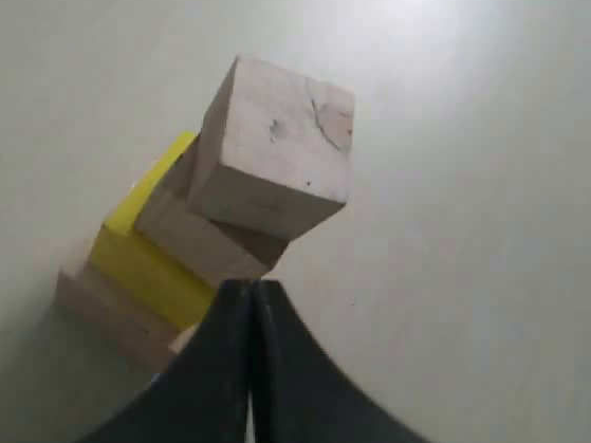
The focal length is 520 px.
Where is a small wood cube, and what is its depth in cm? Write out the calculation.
Pixel: (218, 252)
Edge pixels: (161, 180), (266, 272)
Size in pixels = sqrt((266 - 161)^2 + (272 - 180)^2) = 140 px
Actual size ≈ 4.8 cm
Distance = focal length * actual size / size in pixels = 520 * 4.8 / 140 = 17.8 cm
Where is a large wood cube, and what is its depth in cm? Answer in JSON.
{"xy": [275, 145], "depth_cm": 14.5}
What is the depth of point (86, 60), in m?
0.386
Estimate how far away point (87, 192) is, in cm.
35.1
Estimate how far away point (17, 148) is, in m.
0.346
